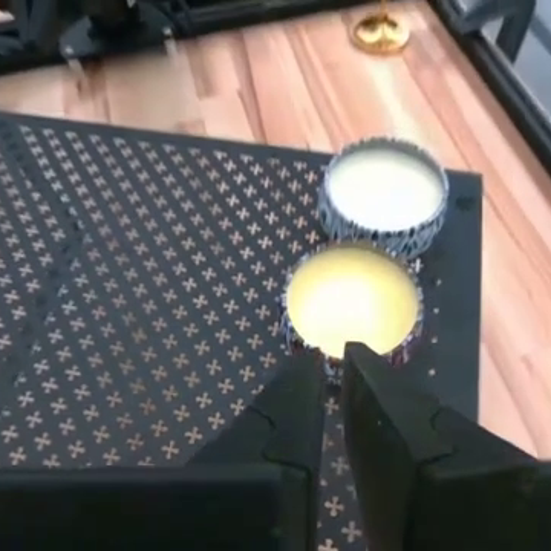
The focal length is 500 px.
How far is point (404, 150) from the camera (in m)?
0.248
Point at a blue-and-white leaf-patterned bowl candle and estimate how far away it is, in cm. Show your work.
Location: (381, 201)
Edges: (324, 178), (445, 210)
Size in the image = sqrt((445 - 324)**2 + (210 - 178)**2) = 125 px
Actual size ~ 5.9 cm
Distance from the camera = focal length * actual size / size in the image = 500 * 5.9 / 125 = 23.6 cm
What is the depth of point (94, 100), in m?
0.524
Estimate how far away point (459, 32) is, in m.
0.537
